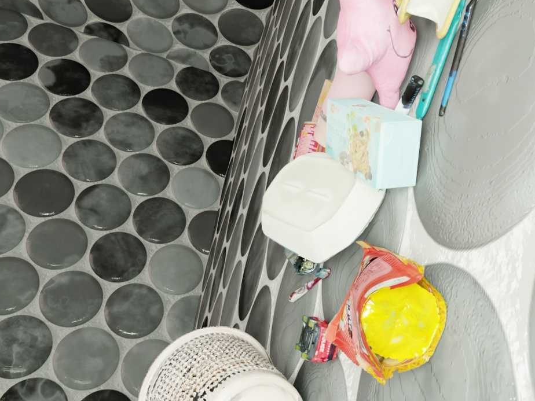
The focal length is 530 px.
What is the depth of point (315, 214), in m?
0.73
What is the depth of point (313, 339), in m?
0.68
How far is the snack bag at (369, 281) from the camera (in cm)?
54.8
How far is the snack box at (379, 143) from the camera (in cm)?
63.8
